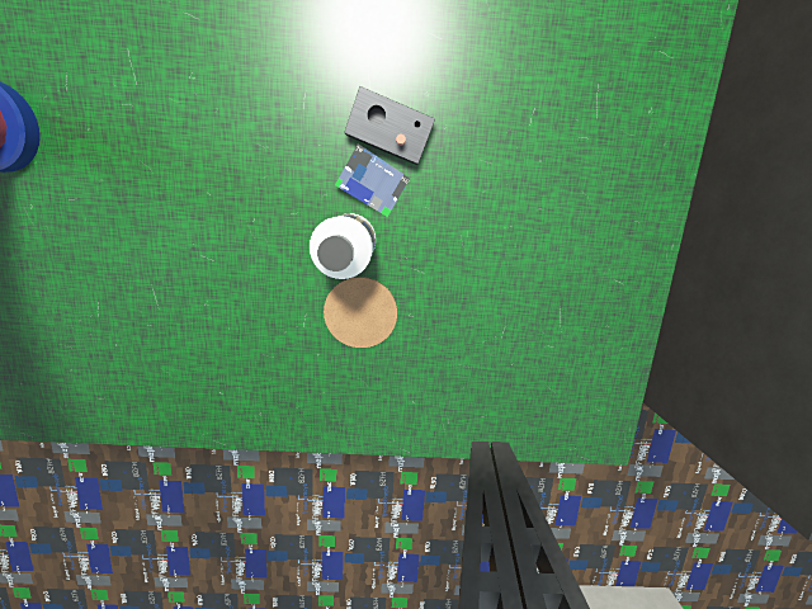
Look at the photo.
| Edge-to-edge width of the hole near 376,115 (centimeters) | 1.9 cm |
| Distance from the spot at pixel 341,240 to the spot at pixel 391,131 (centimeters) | 14.6 cm |
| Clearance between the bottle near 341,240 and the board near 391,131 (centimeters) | 7.2 cm |
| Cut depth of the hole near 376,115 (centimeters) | 1.6 cm |
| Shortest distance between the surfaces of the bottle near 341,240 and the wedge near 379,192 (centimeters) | 1.4 cm |
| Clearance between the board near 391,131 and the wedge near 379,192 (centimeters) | 0.4 cm |
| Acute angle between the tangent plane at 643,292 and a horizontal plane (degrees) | 0° |
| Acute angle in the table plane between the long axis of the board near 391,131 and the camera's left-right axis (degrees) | 22° |
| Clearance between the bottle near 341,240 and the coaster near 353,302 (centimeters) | 1.4 cm |
